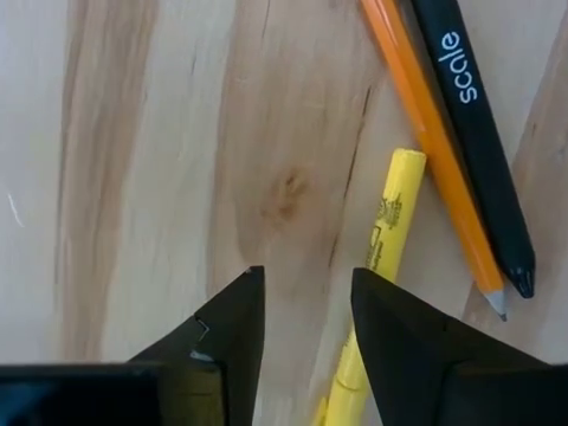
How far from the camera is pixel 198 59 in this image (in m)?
0.113

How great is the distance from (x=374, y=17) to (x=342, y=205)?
55 mm

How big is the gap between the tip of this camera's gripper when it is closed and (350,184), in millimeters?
36

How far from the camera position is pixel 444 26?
0.105m

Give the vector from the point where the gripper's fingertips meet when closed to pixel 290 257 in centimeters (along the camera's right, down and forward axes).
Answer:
(-0.5, -0.6, 1.8)

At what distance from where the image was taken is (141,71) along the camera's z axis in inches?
4.40

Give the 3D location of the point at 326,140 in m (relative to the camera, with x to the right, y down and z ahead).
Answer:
(0.013, -0.023, 0.121)

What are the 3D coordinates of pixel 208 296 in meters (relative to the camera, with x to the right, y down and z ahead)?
(-0.025, 0.028, 0.128)

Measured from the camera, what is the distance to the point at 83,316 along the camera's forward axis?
126 mm

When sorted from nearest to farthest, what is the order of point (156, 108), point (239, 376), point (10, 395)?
point (10, 395) → point (239, 376) → point (156, 108)

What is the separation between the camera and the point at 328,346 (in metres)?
0.136

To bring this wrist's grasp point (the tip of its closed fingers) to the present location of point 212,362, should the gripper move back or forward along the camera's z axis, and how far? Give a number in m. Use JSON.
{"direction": "back", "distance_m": 0.052}

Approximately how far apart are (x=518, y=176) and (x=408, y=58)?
0.058 metres

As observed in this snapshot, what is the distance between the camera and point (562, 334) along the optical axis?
0.144 metres

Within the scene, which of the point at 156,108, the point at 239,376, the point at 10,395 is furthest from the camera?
the point at 156,108

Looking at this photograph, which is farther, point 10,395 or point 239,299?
point 239,299

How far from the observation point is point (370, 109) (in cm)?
12.0

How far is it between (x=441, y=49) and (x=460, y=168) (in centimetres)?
3.5

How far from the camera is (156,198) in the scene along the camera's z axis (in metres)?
0.120

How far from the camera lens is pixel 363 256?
0.130 metres

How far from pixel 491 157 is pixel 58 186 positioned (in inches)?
5.16

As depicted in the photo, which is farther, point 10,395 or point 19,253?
point 19,253

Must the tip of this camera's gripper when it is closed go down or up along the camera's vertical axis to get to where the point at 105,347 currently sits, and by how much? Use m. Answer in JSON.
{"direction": "down", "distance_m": 0.026}

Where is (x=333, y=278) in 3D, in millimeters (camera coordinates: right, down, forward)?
(17, 22, 131)

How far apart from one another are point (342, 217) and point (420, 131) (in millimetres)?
35

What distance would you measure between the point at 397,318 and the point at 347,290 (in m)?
0.058

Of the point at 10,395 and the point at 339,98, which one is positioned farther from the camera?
the point at 339,98
